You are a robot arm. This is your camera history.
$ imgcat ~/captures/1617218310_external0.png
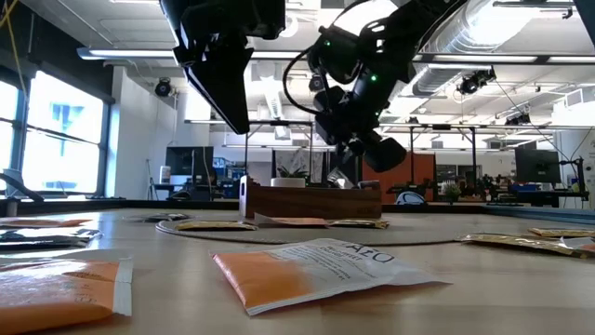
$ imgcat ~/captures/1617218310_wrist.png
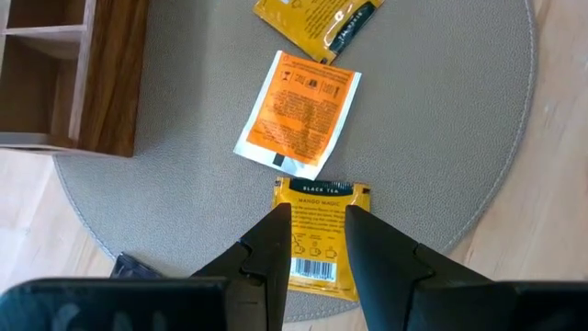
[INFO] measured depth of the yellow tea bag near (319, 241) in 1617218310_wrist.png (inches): 7.9
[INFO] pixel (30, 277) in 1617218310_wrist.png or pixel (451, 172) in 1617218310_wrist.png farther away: pixel (30, 277) in 1617218310_wrist.png
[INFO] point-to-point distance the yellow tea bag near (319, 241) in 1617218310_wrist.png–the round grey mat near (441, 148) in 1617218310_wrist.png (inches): 4.1
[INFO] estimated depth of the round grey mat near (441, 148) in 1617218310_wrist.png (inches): 7.9
